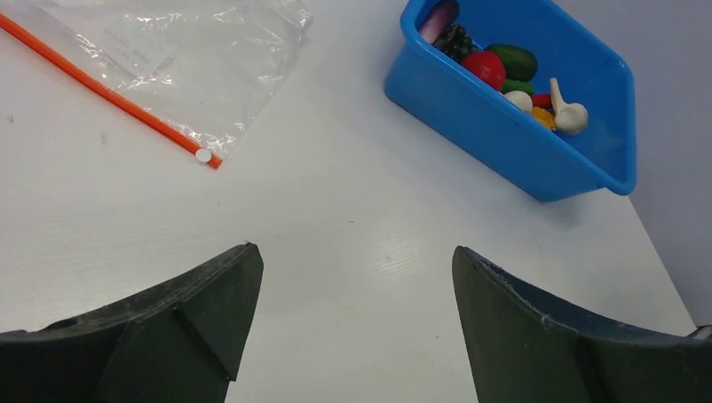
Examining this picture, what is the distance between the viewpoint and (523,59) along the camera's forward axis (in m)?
0.655

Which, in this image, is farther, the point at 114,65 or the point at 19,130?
the point at 114,65

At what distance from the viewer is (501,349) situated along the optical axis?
91mm

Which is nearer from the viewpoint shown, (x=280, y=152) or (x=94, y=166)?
(x=94, y=166)

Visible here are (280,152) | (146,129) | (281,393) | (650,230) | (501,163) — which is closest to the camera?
(281,393)

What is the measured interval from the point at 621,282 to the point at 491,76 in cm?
40.3

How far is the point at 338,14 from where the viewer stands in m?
0.595

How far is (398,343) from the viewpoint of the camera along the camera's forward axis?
16.74 inches

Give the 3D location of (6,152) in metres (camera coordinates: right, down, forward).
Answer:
(-0.312, -0.044, 0.351)

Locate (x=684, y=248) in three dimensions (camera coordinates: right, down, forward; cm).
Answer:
(60.0, 8.5, 67.7)

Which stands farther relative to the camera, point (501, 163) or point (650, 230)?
point (650, 230)

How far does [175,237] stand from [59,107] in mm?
170

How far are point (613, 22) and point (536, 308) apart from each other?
0.907 m

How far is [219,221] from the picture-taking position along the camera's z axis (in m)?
0.401

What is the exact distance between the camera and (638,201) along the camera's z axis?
73.3cm

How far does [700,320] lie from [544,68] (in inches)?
21.16

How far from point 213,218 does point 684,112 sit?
31.60 inches

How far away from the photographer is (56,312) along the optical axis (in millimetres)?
320

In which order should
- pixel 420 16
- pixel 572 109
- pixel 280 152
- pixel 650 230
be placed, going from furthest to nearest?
pixel 650 230 > pixel 572 109 > pixel 420 16 > pixel 280 152

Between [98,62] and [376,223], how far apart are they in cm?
35.1

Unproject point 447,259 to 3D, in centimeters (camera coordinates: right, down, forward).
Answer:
(12.0, 7.6, 49.6)

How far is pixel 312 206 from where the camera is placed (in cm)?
45.0

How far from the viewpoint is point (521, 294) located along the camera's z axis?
94mm
